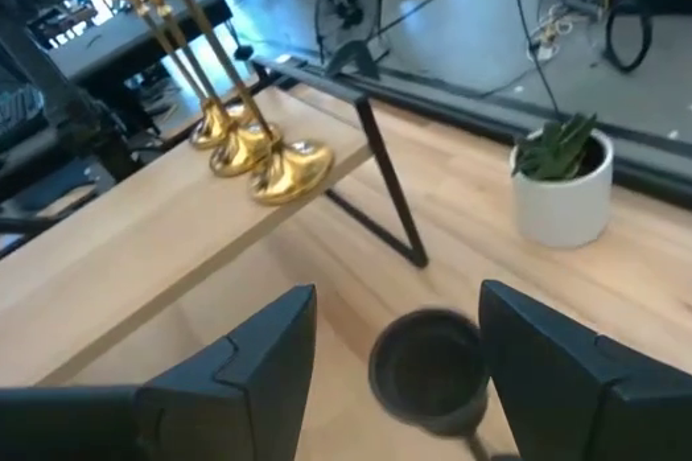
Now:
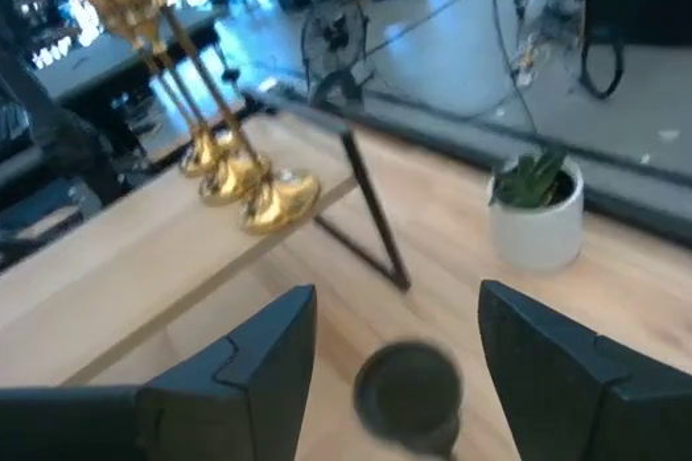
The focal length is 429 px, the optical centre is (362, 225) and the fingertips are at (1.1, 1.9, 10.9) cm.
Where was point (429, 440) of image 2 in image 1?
[449, 422]
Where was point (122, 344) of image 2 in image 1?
[134, 316]
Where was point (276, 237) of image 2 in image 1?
[289, 208]
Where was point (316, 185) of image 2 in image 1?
[329, 156]
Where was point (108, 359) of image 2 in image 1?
[119, 333]
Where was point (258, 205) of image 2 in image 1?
[269, 176]
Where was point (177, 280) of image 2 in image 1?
[188, 252]
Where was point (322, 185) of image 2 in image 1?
[336, 156]
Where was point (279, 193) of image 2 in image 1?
[290, 164]
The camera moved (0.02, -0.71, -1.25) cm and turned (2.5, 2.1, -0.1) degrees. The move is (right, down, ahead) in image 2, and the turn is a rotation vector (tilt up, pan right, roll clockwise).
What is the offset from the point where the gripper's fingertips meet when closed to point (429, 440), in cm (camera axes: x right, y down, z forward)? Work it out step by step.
In image 1: (449, 422)
Lens distortion: small
Corrected for the turn = (449, 422) rotated by (-2.5, -2.1, 0.1) degrees = (434, 444)
Parallax in x = 434 - 429 = 5 px, too small to triangulate
Estimated depth ~ 13.5 cm
Right of the camera = (x - centre x) * depth / focal length = (429 - 362) * 13.5 / 429 = 2.1 cm
Down from the camera = (y - centre y) * depth / focal length = (440 - 225) * 13.5 / 429 = 6.8 cm
Offset = (right, down, depth) - fingertips = (2.1, 6.8, 13.5) - (1.1, 1.9, 10.9) = (1.0, 4.9, 2.6) cm
Between the fingers? no
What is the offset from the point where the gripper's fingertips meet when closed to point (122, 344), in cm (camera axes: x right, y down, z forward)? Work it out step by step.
In image 1: (134, 316)
Lens distortion: small
Corrected for the turn = (134, 316) rotated by (-2.5, -2.1, 0.1) degrees = (111, 337)
Parallax in x = 111 - 122 = -11 px
Pixels from centre = 111 - 362 = -251 px
Depth = (focal length * move right - pixels from centre * move ahead) / parallax = (429 * 0.02 - (-251) * (-1.25)) / (-11) = (8.58 - 313.75) / (-11) = -305.17 / (-11) = 27.7 cm
Right of the camera ~ -15.7 cm
Down from the camera ~ 7.8 cm
Offset = (right, down, depth) - fingertips = (-15.7, 7.8, 27.7) - (1.1, 1.9, 10.9) = (-16.8, 5.9, 16.8) cm
Between the fingers? no
